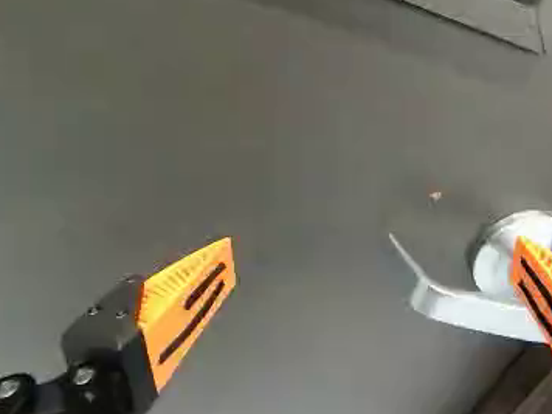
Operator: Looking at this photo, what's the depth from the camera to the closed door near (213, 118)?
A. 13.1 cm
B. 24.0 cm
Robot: B.
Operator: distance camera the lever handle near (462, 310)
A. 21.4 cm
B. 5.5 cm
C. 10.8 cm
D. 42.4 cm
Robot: A.
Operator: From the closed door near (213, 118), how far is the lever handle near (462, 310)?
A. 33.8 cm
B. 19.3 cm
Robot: B.
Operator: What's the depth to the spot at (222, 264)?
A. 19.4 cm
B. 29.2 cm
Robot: A.
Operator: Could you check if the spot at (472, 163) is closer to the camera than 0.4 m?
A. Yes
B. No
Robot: A.
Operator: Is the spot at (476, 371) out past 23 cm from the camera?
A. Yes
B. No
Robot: A.
